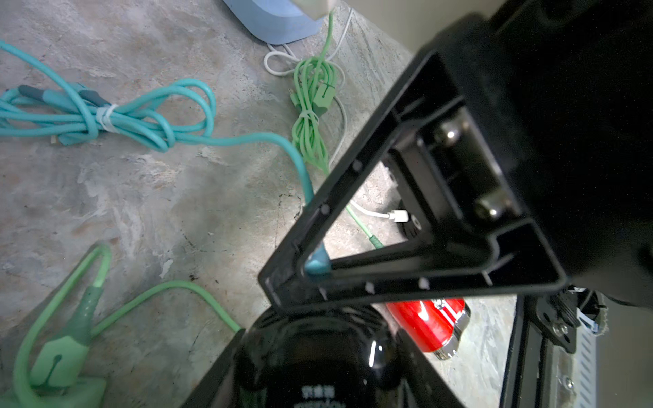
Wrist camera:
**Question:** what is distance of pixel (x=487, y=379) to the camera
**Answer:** Approximately 8.2 inches

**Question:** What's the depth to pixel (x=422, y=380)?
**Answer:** Approximately 2.5 inches

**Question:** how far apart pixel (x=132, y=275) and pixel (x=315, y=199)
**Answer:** Approximately 5.2 inches

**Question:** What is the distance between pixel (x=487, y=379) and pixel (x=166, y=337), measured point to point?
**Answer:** Approximately 10.4 inches

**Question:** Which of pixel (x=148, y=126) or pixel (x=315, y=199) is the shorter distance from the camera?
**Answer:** Pixel (x=315, y=199)

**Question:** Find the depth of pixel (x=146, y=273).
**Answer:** Approximately 5.4 inches

